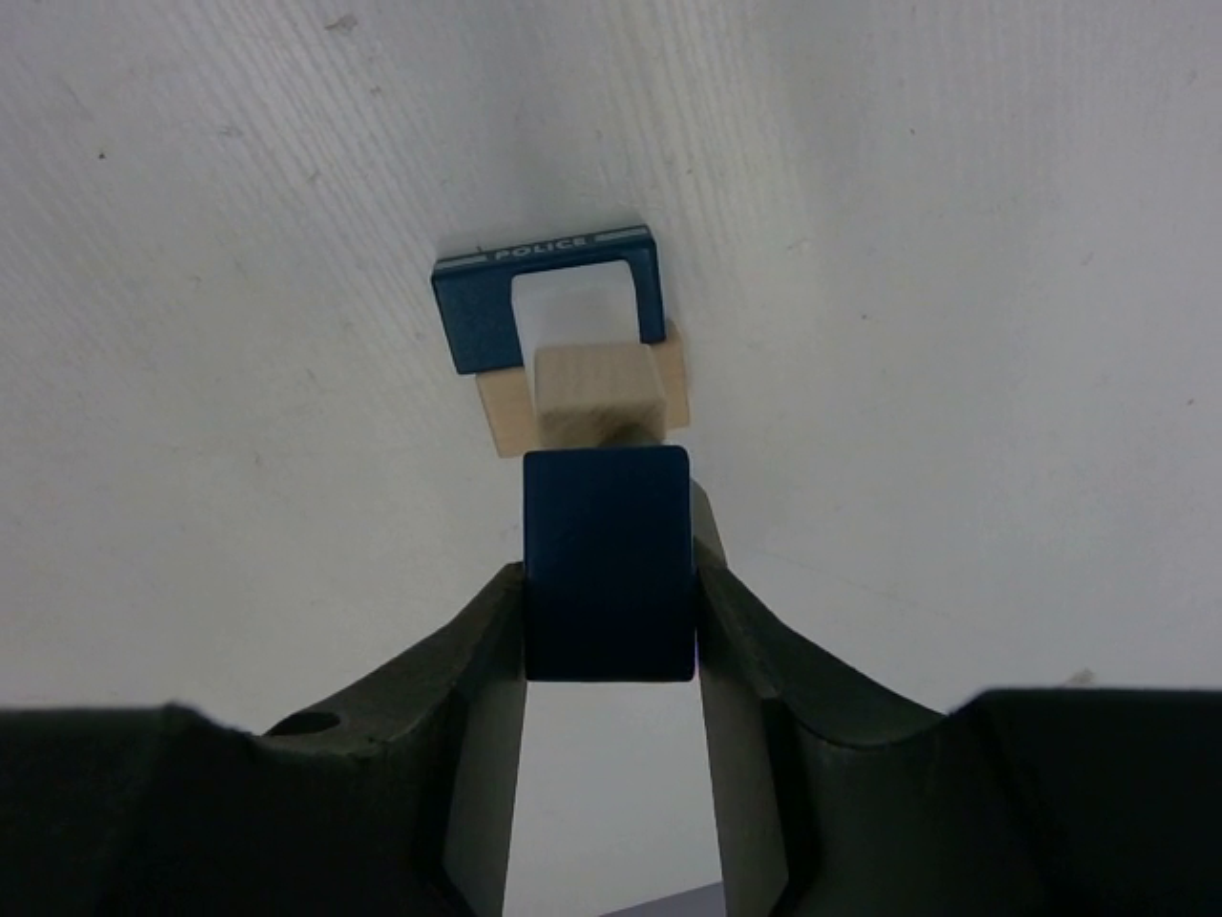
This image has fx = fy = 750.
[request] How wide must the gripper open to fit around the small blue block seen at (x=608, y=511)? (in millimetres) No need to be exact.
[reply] 29 millimetres.
